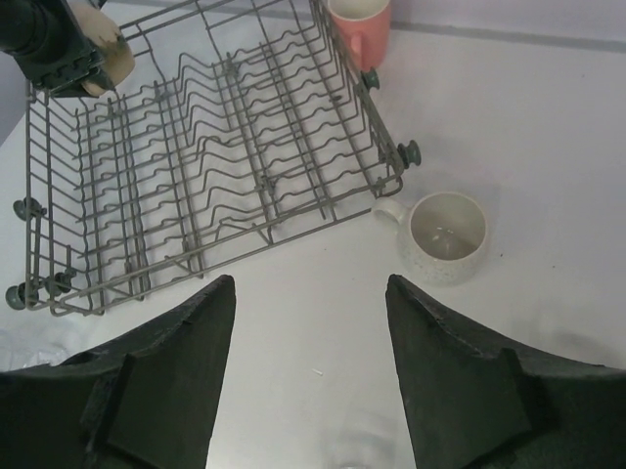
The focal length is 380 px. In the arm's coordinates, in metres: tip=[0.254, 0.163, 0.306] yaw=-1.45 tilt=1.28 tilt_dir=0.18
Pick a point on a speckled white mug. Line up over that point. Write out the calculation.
Speckled white mug: pixel (447, 234)
Going straight down, the gripper lands at: (363, 347)
Error right in the image ~ 0.105 m
Error up in the image ~ 0.127 m
Image right, in the arm's axes = (cos(yaw), sin(yaw)) = (cos(-1.45), sin(-1.45)) = (0.121, -0.993)
Image up, in the arm's axes = (-sin(yaw), cos(yaw)) = (0.993, 0.121)
Move = error right * image right + error up * image up = 0.105 * (0.121, -0.993) + 0.127 * (0.993, 0.121) = (0.139, -0.089) m
New position = tip + move = (0.254, 0.163) + (0.139, -0.089) = (0.393, 0.074) m
Distance to move = sqrt(0.139**2 + (-0.089)**2) = 0.165 m
Lined up before moving (within 0.02 m)? 0.165 >= 0.02, so no
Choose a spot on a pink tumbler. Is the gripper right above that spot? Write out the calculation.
Pink tumbler: pixel (359, 24)
Going straight down, the gripper lands at: (363, 347)
Error right in the image ~ 0.019 m
Error up in the image ~ 0.390 m
Image right, in the arm's axes = (cos(yaw), sin(yaw)) = (cos(-1.45), sin(-1.45)) = (0.121, -0.993)
Image up, in the arm's axes = (-sin(yaw), cos(yaw)) = (0.993, 0.121)
Move = error right * image right + error up * image up = 0.019 * (0.121, -0.993) + 0.390 * (0.993, 0.121) = (0.390, 0.028) m
New position = tip + move = (0.254, 0.163) + (0.390, 0.028) = (0.644, 0.191) m
Distance to move = sqrt(0.390**2 + 0.028**2) = 0.391 m
Lined up (within 0.02 m)? 0.391 >= 0.02, so no
